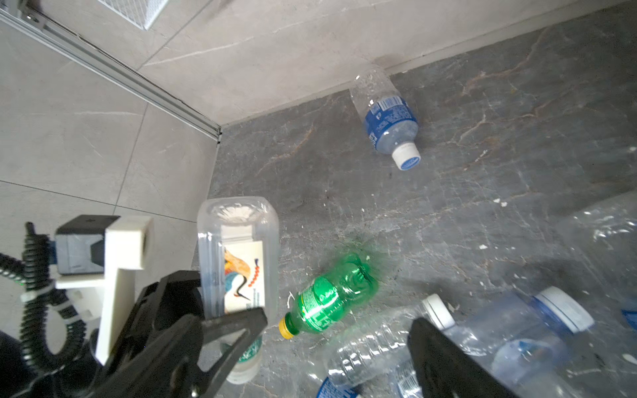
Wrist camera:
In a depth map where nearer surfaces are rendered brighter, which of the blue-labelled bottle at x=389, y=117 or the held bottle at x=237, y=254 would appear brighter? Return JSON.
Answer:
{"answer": "the held bottle"}
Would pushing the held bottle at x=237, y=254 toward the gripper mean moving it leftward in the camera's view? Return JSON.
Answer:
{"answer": "no"}
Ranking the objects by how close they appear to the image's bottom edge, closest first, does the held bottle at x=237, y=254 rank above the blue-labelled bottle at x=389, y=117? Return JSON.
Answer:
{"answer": "yes"}
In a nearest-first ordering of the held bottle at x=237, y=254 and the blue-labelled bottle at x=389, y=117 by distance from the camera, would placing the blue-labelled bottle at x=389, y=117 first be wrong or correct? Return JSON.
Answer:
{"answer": "wrong"}
